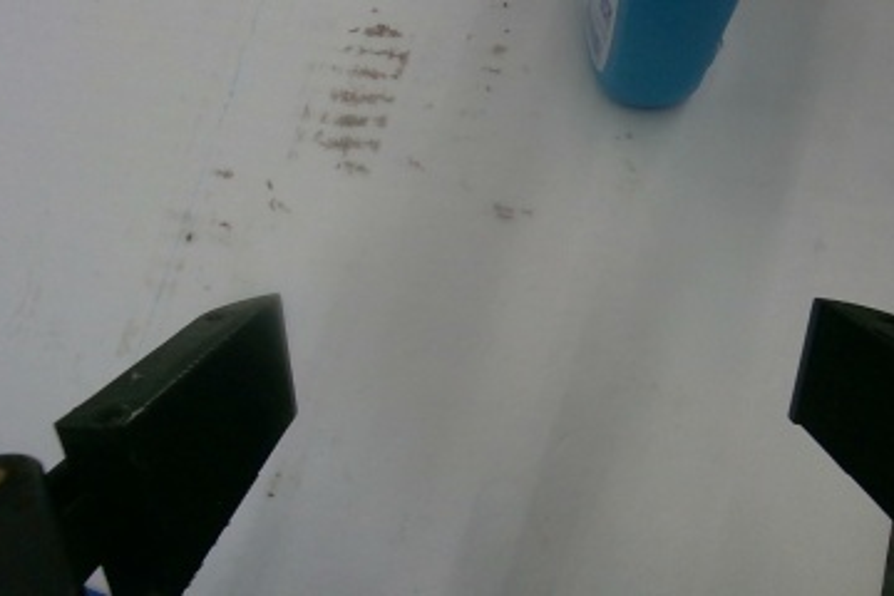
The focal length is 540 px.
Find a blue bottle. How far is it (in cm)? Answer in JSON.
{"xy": [651, 36], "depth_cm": 18.1}
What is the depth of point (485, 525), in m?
0.20
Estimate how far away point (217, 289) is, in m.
0.23
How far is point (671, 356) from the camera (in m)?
0.20
